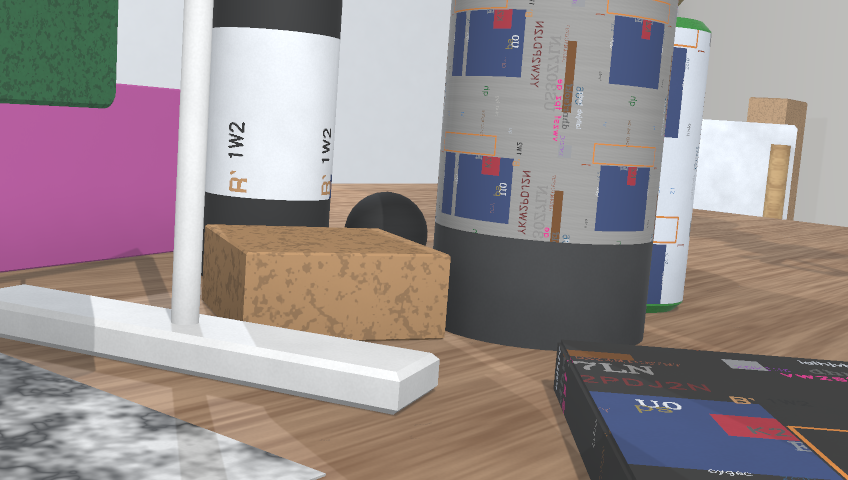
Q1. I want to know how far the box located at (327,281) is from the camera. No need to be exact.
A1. Its depth is about 33 centimetres.

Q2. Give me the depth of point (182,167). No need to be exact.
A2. I'd estimate 29 centimetres.

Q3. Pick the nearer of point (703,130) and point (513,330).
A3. Point (513,330), I think.

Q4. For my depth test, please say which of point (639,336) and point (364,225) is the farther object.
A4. Point (364,225) sits farther back.

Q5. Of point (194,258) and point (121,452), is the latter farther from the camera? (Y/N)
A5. N

